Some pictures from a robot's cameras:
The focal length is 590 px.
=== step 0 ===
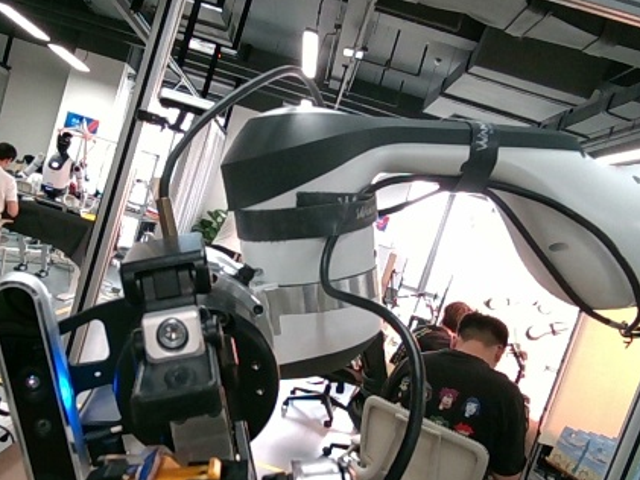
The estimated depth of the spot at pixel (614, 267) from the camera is 44 centimetres.
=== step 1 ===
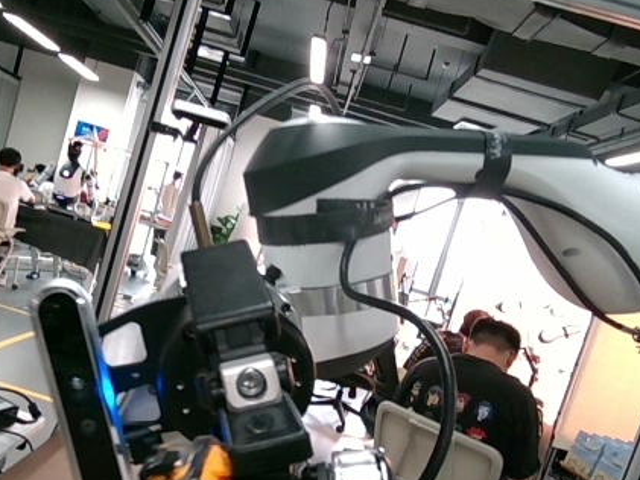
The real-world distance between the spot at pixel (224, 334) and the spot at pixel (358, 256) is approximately 21 centimetres.
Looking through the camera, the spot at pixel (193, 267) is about 24 centimetres away.
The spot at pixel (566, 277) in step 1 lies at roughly 45 centimetres from the camera.
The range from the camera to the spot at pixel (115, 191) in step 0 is 117 centimetres.
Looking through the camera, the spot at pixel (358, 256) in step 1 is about 40 centimetres away.
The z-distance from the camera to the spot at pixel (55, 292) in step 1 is 19 centimetres.
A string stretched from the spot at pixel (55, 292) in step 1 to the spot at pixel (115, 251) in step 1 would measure 106 centimetres.
